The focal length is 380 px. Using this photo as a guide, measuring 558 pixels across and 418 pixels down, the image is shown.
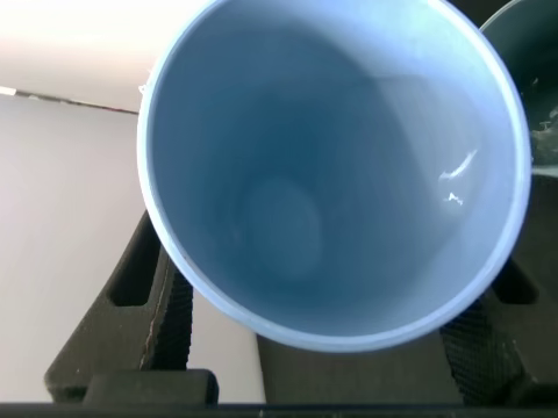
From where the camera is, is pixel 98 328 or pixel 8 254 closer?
pixel 98 328

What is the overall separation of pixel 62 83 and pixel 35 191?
11.9 cm

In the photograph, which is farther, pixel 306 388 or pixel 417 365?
pixel 306 388

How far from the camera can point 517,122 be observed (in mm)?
67

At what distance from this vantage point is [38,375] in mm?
320

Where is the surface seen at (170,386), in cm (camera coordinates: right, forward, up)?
(-1.8, 6.1, -2.9)

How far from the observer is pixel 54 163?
393 millimetres

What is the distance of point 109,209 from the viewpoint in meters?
0.39

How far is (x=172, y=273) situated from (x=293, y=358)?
0.33 m

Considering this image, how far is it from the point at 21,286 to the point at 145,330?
35.1cm

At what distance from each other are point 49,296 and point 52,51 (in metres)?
0.24

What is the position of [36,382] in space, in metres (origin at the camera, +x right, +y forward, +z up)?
(-0.209, 0.318, -0.150)

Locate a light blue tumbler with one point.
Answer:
(326, 174)

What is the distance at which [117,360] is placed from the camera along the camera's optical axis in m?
0.07

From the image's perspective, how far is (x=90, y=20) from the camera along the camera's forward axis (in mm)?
329

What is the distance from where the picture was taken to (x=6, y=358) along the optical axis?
0.32 metres

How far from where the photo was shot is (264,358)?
0.41 meters

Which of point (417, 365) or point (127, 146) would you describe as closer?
point (417, 365)
